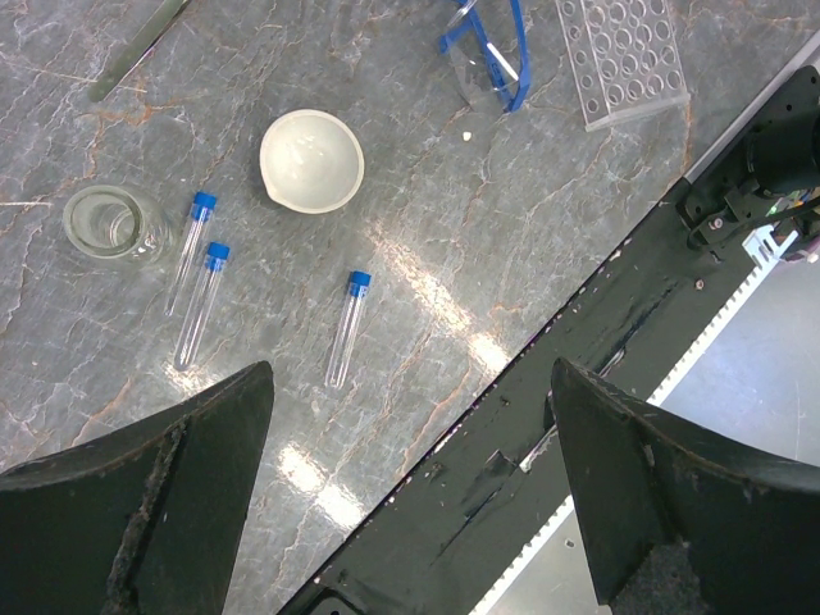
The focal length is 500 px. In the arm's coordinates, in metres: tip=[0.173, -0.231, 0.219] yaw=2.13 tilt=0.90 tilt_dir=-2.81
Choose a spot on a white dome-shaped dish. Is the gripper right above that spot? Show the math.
White dome-shaped dish: at (311, 159)
Spot straight below the gripper: (331, 334)
Gap right in the picture ≈ -0.014 m
Gap up in the picture ≈ 0.115 m
Picture right, in the arm's axes = (cos(yaw), sin(yaw)) = (cos(2.13), sin(2.13)) = (-0.531, 0.848)
Picture up, in the arm's axes = (-sin(yaw), cos(yaw)) = (-0.848, -0.531)
Move = gap right × picture right + gap up × picture up = -0.014 × (-0.531, 0.848) + 0.115 × (-0.848, -0.531) = (-0.090, -0.073) m
New position = tip + move = (0.173, -0.231) + (-0.090, -0.073) = (0.083, -0.304) m
Distance to move = √((-0.090)² + (-0.073)²) = 0.116 m
Lined up (within 0.02 m)? 0.116 ≥ 0.02, so no
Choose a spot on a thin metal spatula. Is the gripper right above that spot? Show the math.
Thin metal spatula: at (118, 71)
Spot straight below the gripper: (331, 334)
Gap right in the picture ≈ -0.131 m
Gap up in the picture ≈ 0.164 m
Picture right, in the arm's axes = (cos(yaw), sin(yaw)) = (cos(2.13), sin(2.13)) = (-0.531, 0.848)
Picture up, in the arm's axes = (-sin(yaw), cos(yaw)) = (-0.848, -0.531)
Move = gap right × picture right + gap up × picture up = -0.131 × (-0.531, 0.848) + 0.164 × (-0.848, -0.531) = (-0.070, -0.198) m
New position = tip + move = (0.173, -0.231) + (-0.070, -0.198) = (0.103, -0.429) m
Distance to move = √((-0.070)² + (-0.198)²) = 0.210 m
Lined up (within 0.02 m)? 0.210 ≥ 0.02, so no
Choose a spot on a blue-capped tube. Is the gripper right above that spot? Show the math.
Blue-capped tube: at (203, 295)
Spot straight below the gripper: (331, 334)
Gap right in the picture ≈ -0.082 m
Gap up in the picture ≈ 0.027 m
Picture right, in the arm's axes = (cos(yaw), sin(yaw)) = (cos(2.13), sin(2.13)) = (-0.531, 0.848)
Picture up, in the arm's axes = (-sin(yaw), cos(yaw)) = (-0.848, -0.531)
Move = gap right × picture right + gap up × picture up = -0.082 × (-0.531, 0.848) + 0.027 × (-0.848, -0.531) = (0.021, -0.084) m
New position = tip + move = (0.173, -0.231) + (0.021, -0.084) = (0.194, -0.315) m
Distance to move = √(0.021² + (-0.084)²) = 0.087 m
Lined up (within 0.02 m)? 0.087 ≥ 0.02, so no
